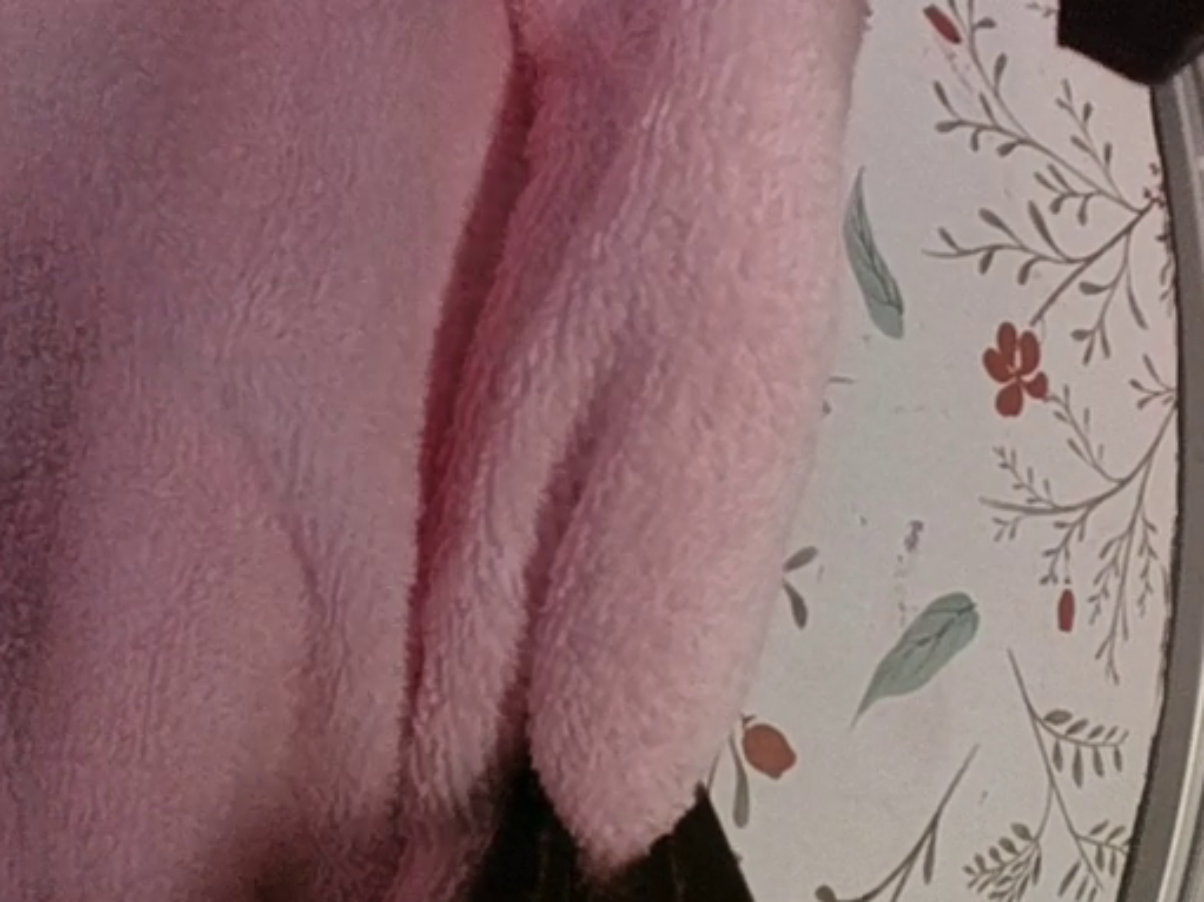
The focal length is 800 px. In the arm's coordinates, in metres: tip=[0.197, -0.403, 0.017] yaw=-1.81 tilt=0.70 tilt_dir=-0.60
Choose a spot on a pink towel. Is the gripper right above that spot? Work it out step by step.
Pink towel: at (347, 267)
Spot straight below the gripper: (581, 763)
Error right in the picture ≈ -0.034 m
Error up in the picture ≈ 0.064 m
Picture right, in the arm's axes = (cos(yaw), sin(yaw)) = (cos(-1.81), sin(-1.81)) = (-0.237, -0.972)
Picture up, in the arm's axes = (-sin(yaw), cos(yaw)) = (0.972, -0.237)
Move = error right · picture right + error up · picture up = -0.034 · (-0.237, -0.972) + 0.064 · (0.972, -0.237) = (0.070, 0.018) m
Target = tip + move = (0.197, -0.403) + (0.070, 0.018) = (0.267, -0.385) m
Distance to move = √(0.070² + 0.018²) = 0.072 m
Lined up (within 0.02 m)? 0.072 ≥ 0.02, so no
